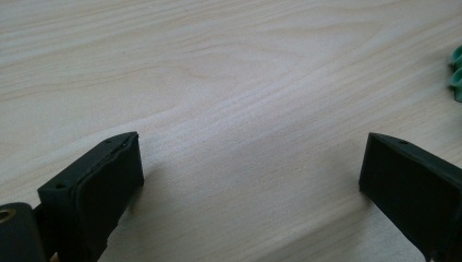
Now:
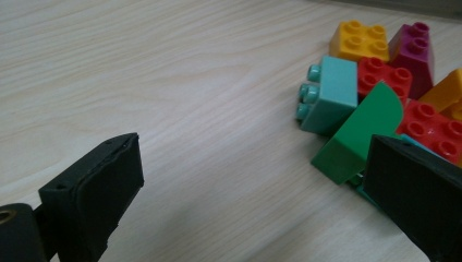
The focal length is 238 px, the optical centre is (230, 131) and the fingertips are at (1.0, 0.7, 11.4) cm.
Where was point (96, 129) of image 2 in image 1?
[211, 76]
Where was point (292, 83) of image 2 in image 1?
[437, 47]
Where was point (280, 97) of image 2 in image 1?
[424, 62]
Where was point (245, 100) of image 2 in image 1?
[381, 62]
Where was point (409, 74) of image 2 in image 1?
out of view
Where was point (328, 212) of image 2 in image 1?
out of view
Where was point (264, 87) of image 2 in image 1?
[402, 49]
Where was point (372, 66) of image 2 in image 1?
out of view
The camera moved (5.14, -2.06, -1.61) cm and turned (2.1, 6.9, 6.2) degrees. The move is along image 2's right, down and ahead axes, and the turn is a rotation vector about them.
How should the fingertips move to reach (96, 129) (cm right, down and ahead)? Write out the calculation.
Match in image 1: (211, 76)
Lens distortion: small
With the camera's turn undone = (211, 76) rotated by (-2.1, -6.9, -6.2) degrees = (177, 88)
Shift in x = 177 - 96 = 81 px
Pixels from centre = 177 - 230 = -53 px
Depth = (focal length × move right - pixels from centre × move ahead) / shift = (238 × 5.14 - (-53) × (-1.61)) / 81 = (1223.32 - 85.33) / 81 = 1137.99 / 81 = 14.0 cm
Right of the camera = (x - centre x) × depth / focal length = (96 - 230) × 14.0 / 238 = -7.9 cm
Down from the camera = (y - centre y) × depth / focal length = (129 - 131) × 14.0 / 238 = -0.1 cm
From the fingertips = (right, down, depth) - fingertips = (-7.9, -0.1, 14.0) - (1.0, 0.7, 11.4) = (-8.9, -0.8, 2.6) cm
Would the fingertips close on that exact spot? no
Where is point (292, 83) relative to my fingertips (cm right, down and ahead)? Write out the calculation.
Match in image 1: (437, 47)
Lens distortion: small
With the camera's turn undone = (437, 47) rotated by (-2.1, -6.9, -6.2) degrees = (381, 45)
Shift in x = 381 - 292 = 89 px
Pixels from centre = 381 - 230 = 151 px
Depth = (focal length × move right - pixels from centre × move ahead) / shift = (238 × 5.14 - 151 × (-1.61)) / 89 = (1223.32 - (-243.11)) / 89 = 1466.43 / 89 = 16.5 cm
Right of the camera = (x - centre x) × depth / focal length = (292 - 230) × 16.5 / 238 = 4.3 cm
Down from the camera = (y - centre y) × depth / focal length = (83 - 131) × 16.5 / 238 = -3.3 cm
From the fingertips = (right, down, depth) - fingertips = (4.3, -3.3, 16.5) - (1.0, 0.7, 11.4) = (3.3, -4.0, 5.1) cm
Would the fingertips close on that exact spot? no
